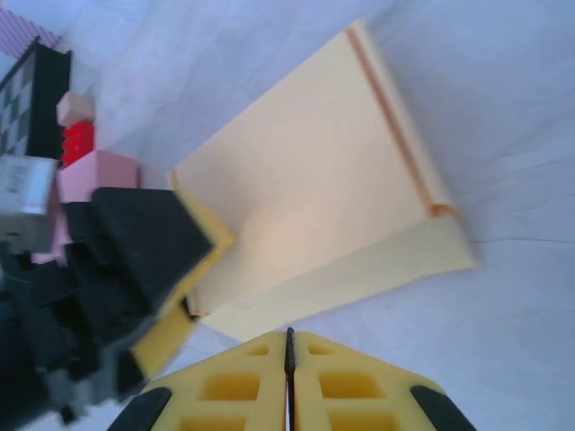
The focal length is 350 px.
<question>depth of the surface at <140, 206>
In cm, please. A rough figure will do. Reply in plain English.</question>
<answer>Approximately 15 cm.</answer>
<question>At what distance from the camera does the surface at <48, 91> appear in cm? A rough figure will do. Reply in plain English.</question>
<answer>47 cm, roughly.</answer>
<question>Let me know the depth of the surface at <481, 145>. In cm, please. A rough figure will do. Reply in plain English.</question>
<answer>16 cm, roughly.</answer>
<question>How far is the surface at <98, 35> from where the picture was taken in cm? A rough figure will do. Reply in plain English.</question>
<answer>About 46 cm.</answer>
<question>Distance from the surface at <154, 57> to the surface at <48, 91> in cm? A rough figure will do. Reply in plain English.</question>
<answer>They're about 22 cm apart.</answer>
